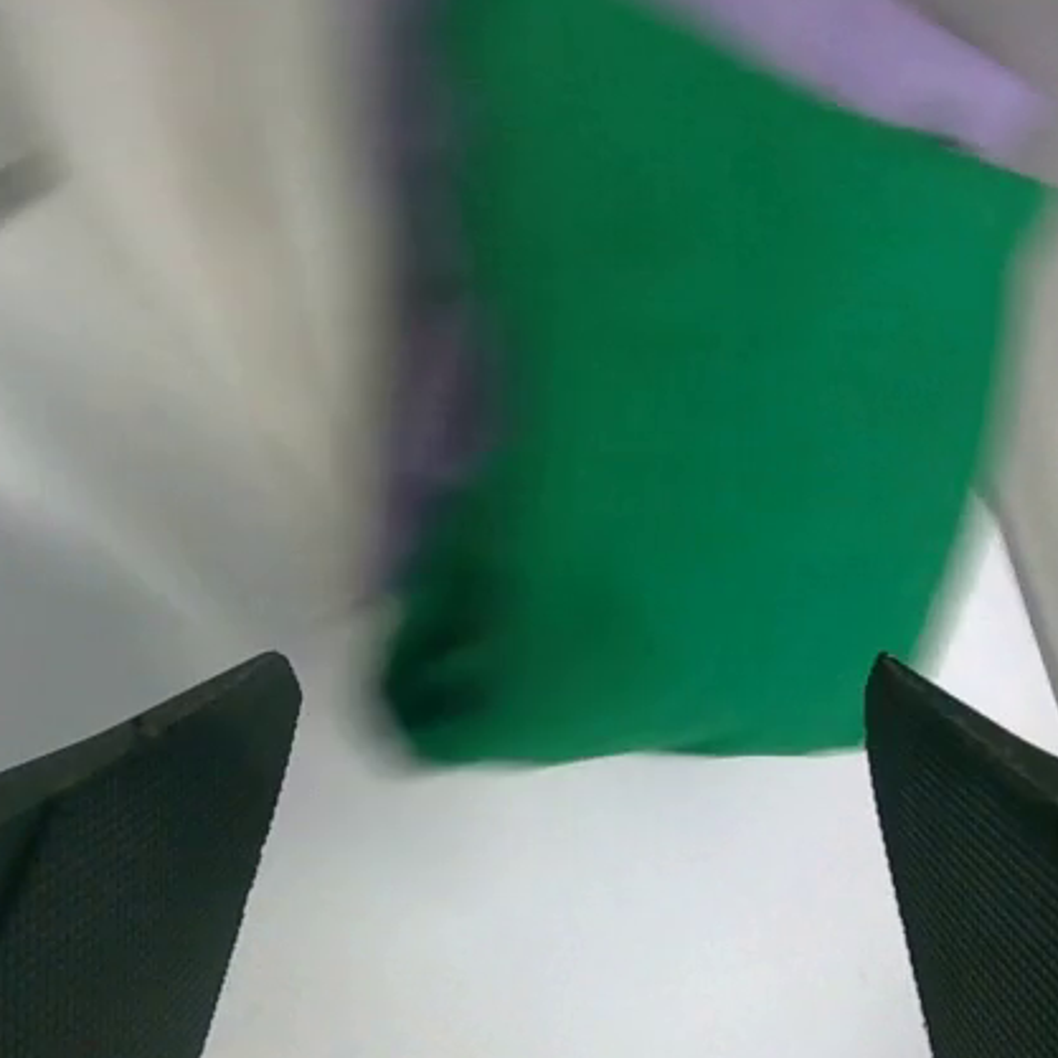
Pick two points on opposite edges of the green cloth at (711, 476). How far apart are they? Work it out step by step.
Physical size ≈ 17.5 cm
Opposite edges: (687, 748), (748, 66)
Size in the image = √((748 - 687)² + (748 - 66)²) = 685 px
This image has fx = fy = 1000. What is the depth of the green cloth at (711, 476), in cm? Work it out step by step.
Depth = focal length × physical size / size in the image = 1000 × 17.5 / 685 = 25.5 cm
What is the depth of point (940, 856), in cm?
11.4
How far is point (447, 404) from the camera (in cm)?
22.0
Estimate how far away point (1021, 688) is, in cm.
55.8
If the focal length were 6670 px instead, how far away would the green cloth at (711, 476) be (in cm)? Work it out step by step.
Depth = focal length × physical size / size in the image = 6670 × 17.5 / 685 = 170.4 cm
